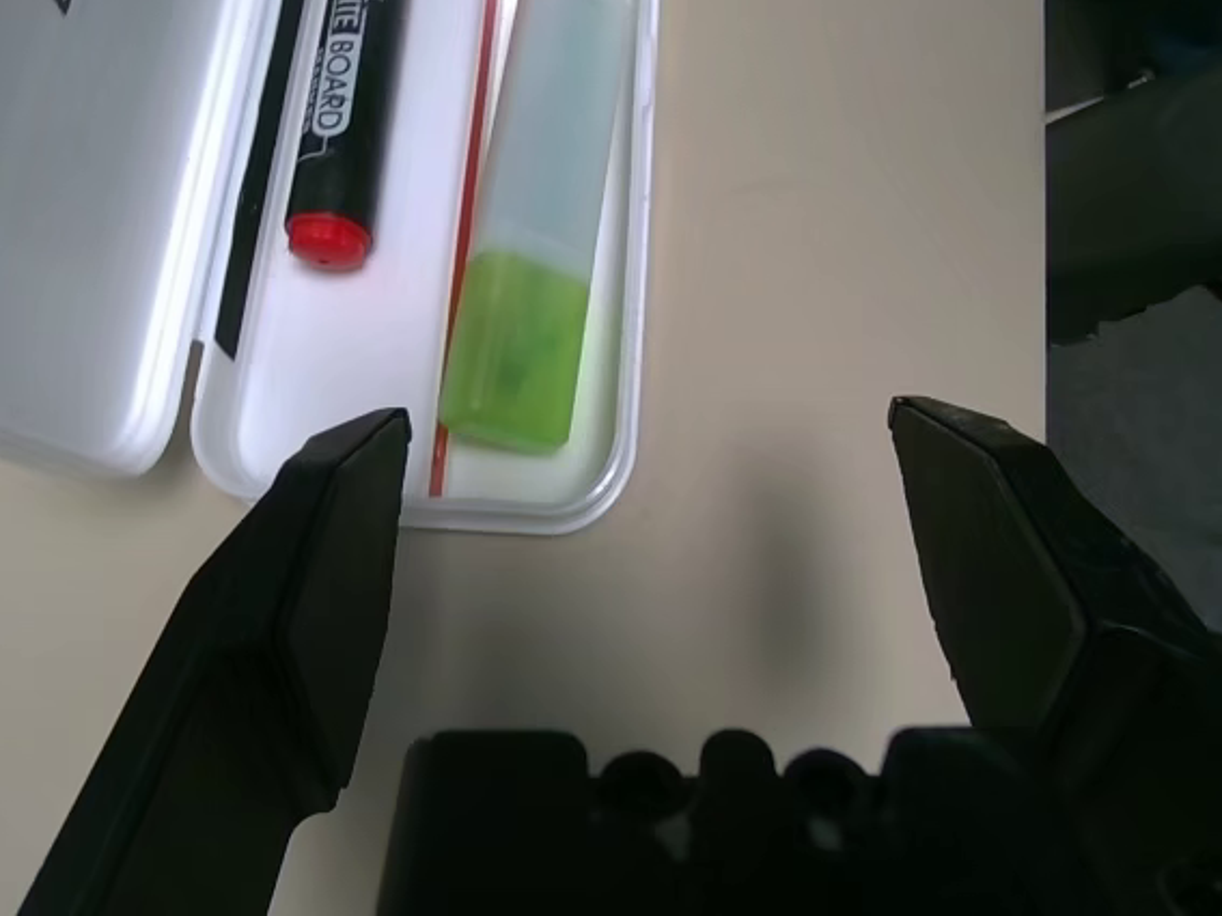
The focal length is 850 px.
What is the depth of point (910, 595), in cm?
16.8
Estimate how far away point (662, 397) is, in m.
0.182
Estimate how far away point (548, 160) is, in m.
0.182
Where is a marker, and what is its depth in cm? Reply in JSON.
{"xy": [335, 199], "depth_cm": 17.6}
